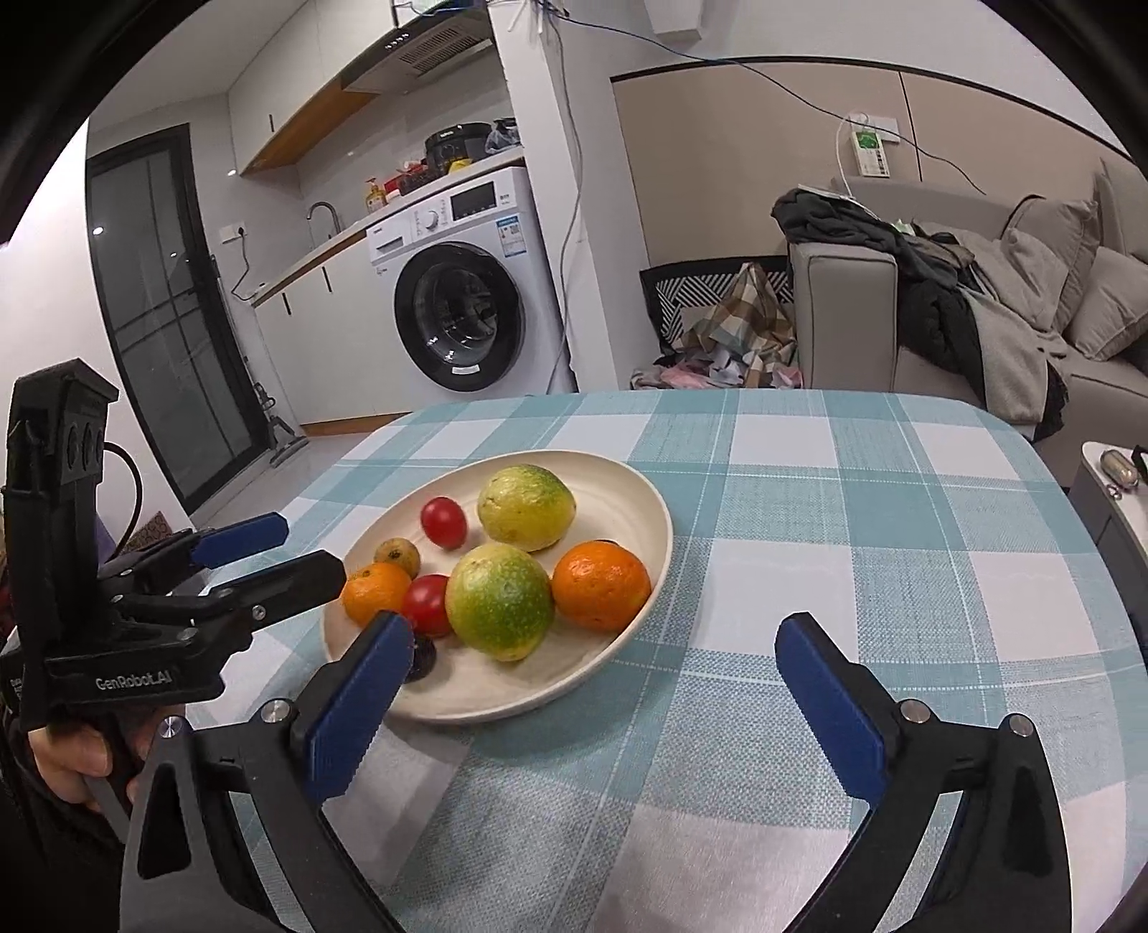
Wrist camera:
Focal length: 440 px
1. Toward the red tomato @ 444,522: does the white washing machine @ 472,325 go closer to the camera or farther from the camera?
A. closer
B. farther
A
2. Check this for me: is the orange @ 600,584 wider than 0.018 meters?
A. Yes
B. No
A
3. Please state whether the white washing machine @ 472,325 is down or up from the cream plate @ 468,685 in the image frame.
A. up
B. down
A
4. what's the camera-frame offset from the orange @ 600,584 to the white washing machine @ 472,325 (left/right, up/down, forward/back)?
A. 0.42 meters left, 0.62 meters down, 1.22 meters forward
B. 0.42 meters right, 0.62 meters down, 1.22 meters forward
C. 0.42 meters left, 0.62 meters up, 1.22 meters forward
D. 0.42 meters right, 0.62 meters up, 1.22 meters forward
C
5. quick one: in the image, would the cream plate @ 468,685 go down or up to get to the red tomato @ 444,522?
A. down
B. up
B
6. If the gripper picked up the cream plate @ 468,685, would it bring it closer to the camera or farther from the camera to place it at the white washing machine @ 472,325?
A. closer
B. farther
B
